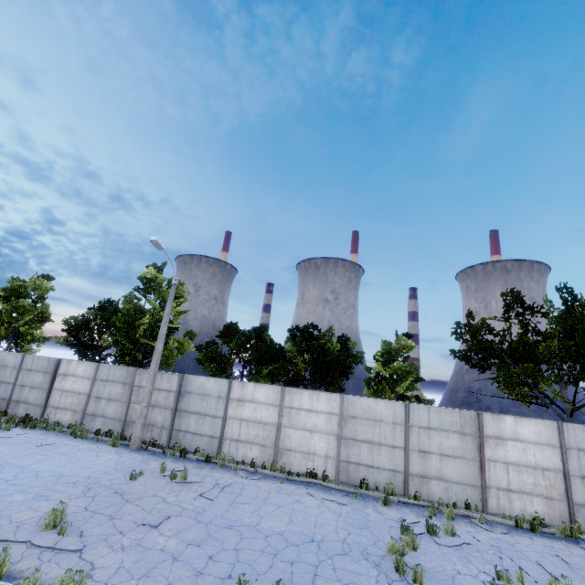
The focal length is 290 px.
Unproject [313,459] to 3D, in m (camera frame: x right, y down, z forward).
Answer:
(0.95, 7.67, 13.45)

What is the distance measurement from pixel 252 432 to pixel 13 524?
8824 mm

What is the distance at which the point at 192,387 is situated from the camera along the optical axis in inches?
623

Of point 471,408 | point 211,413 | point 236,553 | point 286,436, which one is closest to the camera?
point 236,553

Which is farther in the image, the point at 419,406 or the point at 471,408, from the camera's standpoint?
the point at 471,408

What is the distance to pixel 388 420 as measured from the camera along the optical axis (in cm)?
1313

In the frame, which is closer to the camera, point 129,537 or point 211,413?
point 129,537

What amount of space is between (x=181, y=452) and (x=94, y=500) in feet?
17.3

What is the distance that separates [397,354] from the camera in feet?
60.4

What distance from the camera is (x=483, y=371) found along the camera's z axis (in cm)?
1872

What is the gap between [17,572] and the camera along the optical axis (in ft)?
18.5

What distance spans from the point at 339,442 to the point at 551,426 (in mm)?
8607

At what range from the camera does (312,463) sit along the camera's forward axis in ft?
44.0

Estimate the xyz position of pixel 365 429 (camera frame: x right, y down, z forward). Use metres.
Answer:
(3.29, 6.19, 13.26)

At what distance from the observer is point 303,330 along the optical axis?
20.4 metres

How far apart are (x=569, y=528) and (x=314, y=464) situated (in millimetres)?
9465

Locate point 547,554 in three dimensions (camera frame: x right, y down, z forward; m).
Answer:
(7.72, 7.91, 8.84)

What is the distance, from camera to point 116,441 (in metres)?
14.3

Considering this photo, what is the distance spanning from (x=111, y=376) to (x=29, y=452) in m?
5.24

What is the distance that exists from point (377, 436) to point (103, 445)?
13128mm

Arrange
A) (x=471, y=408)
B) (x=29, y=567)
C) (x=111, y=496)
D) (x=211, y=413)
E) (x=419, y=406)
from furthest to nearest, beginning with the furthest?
(x=471, y=408), (x=211, y=413), (x=419, y=406), (x=111, y=496), (x=29, y=567)

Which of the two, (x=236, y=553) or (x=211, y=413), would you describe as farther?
(x=211, y=413)

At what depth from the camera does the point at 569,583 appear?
680cm
